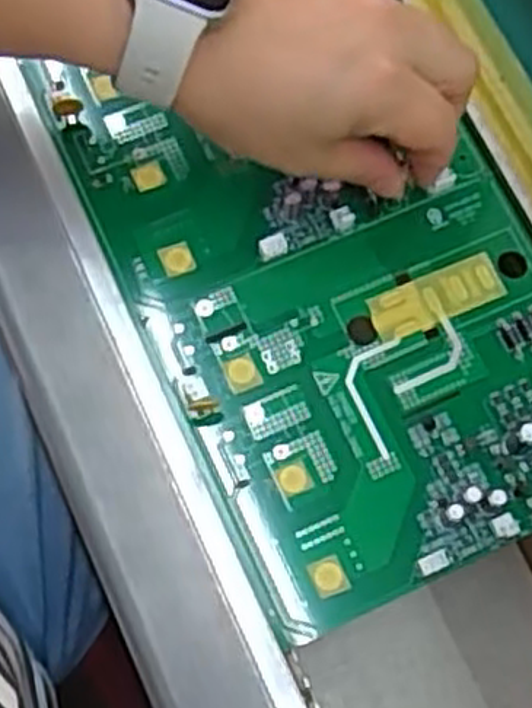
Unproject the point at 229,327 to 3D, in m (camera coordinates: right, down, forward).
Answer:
(-0.014, -0.011, 0.393)

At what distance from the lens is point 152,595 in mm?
347

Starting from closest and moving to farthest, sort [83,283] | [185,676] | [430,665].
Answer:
[185,676]
[83,283]
[430,665]

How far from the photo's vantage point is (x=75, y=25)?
0.325 m

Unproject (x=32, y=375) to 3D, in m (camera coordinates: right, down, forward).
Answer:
(-0.088, 0.008, 0.375)

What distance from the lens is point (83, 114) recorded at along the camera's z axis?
0.420m

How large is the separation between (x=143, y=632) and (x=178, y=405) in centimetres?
8.8

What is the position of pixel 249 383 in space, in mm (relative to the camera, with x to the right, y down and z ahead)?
(-6, 12, 385)

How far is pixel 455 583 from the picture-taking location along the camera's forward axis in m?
0.460

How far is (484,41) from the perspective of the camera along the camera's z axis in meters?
0.417

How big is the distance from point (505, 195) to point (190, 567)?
201 mm

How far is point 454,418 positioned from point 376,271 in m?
0.068

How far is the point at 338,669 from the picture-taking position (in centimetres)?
44.8

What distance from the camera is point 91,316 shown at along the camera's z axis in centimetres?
37.9

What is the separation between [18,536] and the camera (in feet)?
1.713

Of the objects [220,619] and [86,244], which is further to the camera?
[86,244]

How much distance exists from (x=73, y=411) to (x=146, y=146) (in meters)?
0.121

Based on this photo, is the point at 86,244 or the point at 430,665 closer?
the point at 86,244

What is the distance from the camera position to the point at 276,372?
38.7 cm

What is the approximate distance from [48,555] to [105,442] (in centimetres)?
19.9

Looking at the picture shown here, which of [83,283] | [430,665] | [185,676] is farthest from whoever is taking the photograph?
[430,665]

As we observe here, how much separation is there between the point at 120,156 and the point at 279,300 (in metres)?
0.092

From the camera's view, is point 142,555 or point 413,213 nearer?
point 142,555
